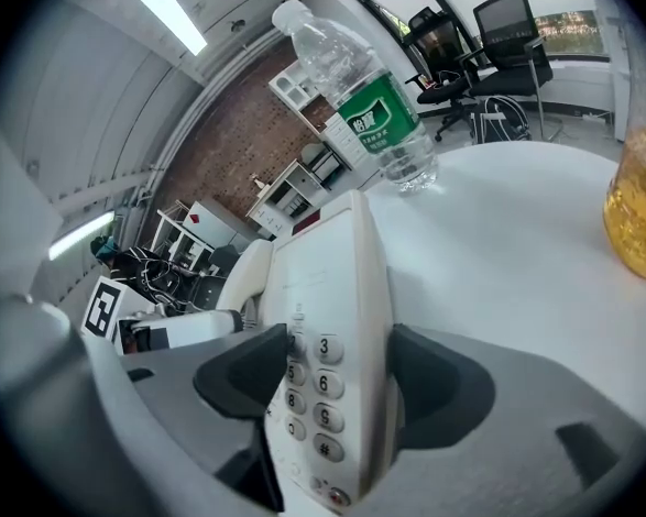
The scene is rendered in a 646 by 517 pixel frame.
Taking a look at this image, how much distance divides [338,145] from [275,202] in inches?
60.24

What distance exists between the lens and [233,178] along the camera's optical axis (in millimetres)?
2671

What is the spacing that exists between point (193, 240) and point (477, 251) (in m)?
3.471

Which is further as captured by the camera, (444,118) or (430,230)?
(444,118)

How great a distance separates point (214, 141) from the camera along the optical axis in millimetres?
2241

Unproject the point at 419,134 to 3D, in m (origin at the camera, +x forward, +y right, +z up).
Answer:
(0.111, 0.086, 0.110)

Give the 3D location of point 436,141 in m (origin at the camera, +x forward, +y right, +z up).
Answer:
(1.238, 1.150, 1.188)

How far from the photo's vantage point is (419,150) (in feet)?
0.395

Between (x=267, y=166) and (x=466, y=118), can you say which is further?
(x=267, y=166)

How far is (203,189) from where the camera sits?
2632 millimetres

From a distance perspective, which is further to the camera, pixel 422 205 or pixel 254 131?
pixel 254 131

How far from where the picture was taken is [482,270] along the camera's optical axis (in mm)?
83

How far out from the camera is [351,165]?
2.330 meters

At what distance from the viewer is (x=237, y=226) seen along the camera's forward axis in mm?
2743

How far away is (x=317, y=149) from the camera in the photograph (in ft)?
8.314

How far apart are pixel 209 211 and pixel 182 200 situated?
1.083 m

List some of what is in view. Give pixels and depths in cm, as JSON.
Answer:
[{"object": "green label", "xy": [367, 106], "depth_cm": 9.9}]

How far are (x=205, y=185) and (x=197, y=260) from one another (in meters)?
1.390
